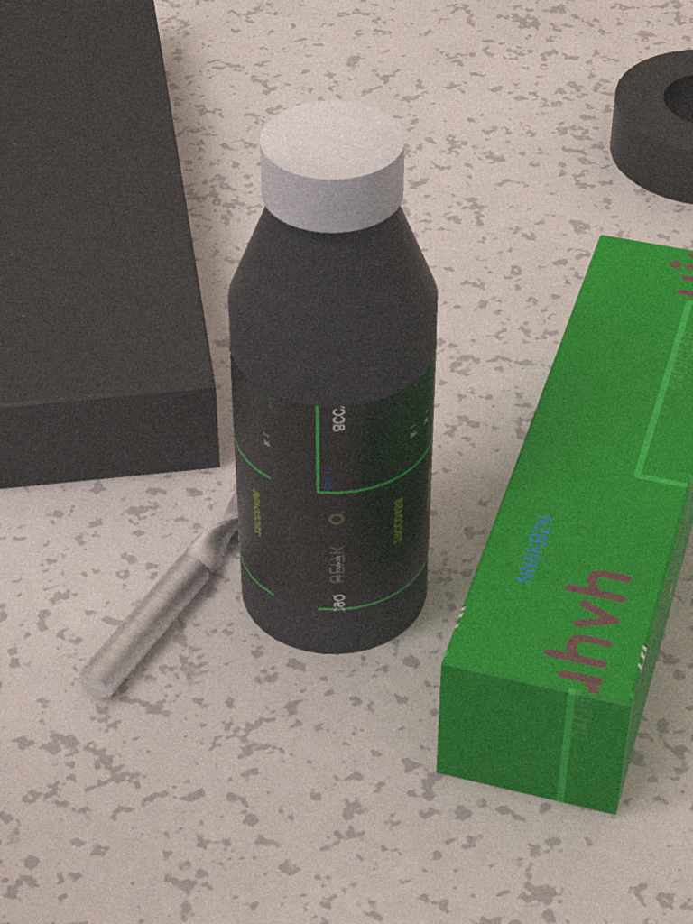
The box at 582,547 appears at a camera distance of 467 mm.
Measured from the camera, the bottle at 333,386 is 438 mm away.
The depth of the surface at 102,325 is 542 mm.
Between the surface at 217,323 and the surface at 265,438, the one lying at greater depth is the surface at 217,323.
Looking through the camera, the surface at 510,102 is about 680 mm away.
